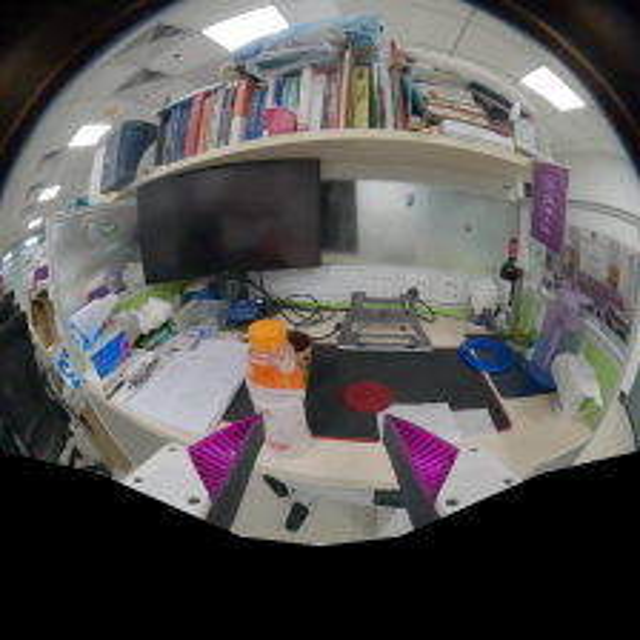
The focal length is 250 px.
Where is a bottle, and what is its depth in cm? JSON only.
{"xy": [275, 378], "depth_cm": 25.2}
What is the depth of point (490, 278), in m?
0.677
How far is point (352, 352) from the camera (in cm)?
56.7
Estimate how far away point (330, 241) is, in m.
0.748
